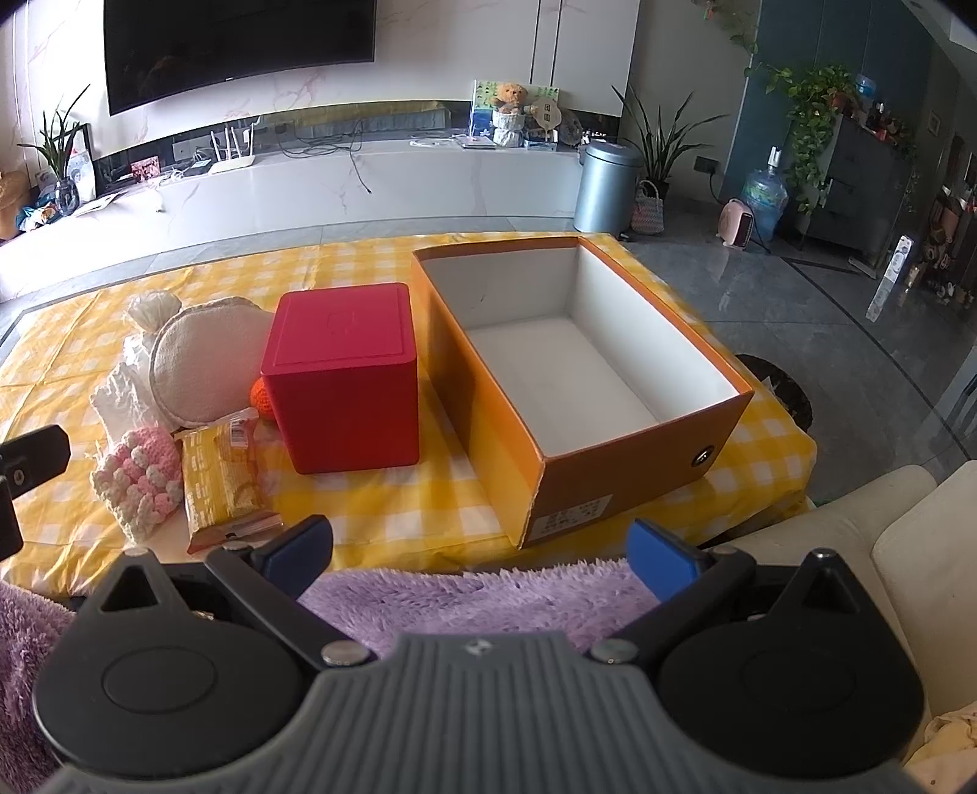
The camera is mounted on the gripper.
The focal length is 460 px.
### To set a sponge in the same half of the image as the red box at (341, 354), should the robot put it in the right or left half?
left

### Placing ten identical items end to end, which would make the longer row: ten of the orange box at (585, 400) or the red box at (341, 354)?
the orange box

